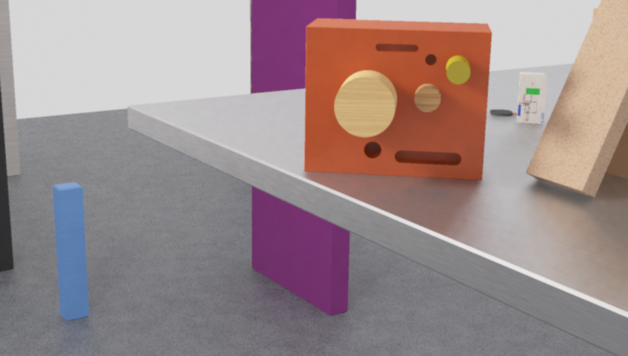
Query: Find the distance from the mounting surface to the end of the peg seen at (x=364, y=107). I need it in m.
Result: 0.039m
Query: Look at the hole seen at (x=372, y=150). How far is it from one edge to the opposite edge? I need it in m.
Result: 0.016m
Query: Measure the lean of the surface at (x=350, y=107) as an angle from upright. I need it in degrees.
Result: 0 degrees
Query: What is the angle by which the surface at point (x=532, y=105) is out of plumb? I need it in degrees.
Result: 0 degrees
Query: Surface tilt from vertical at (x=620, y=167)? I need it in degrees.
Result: 0 degrees
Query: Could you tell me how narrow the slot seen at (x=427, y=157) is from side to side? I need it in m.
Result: 0.012m
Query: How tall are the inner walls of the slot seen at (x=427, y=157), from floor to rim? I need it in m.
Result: 0.015m
